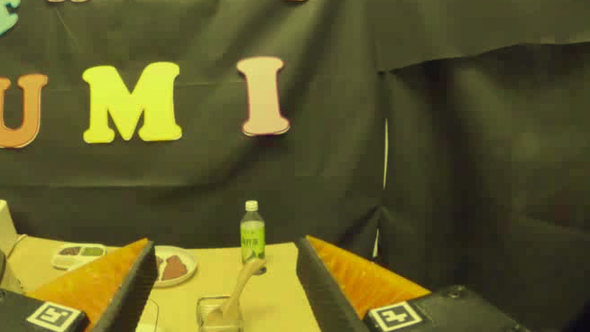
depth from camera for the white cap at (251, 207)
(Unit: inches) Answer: About 28.9 inches
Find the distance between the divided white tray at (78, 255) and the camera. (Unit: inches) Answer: About 25.1 inches
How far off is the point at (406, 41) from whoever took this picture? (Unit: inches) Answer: About 35.1 inches
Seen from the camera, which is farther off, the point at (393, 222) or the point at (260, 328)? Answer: The point at (393, 222)
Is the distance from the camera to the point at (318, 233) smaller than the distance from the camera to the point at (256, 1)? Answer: No
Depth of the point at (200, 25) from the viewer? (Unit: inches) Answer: About 34.5 inches
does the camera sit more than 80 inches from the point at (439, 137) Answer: No
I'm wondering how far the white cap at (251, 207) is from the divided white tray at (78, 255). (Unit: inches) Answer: About 21.5 inches
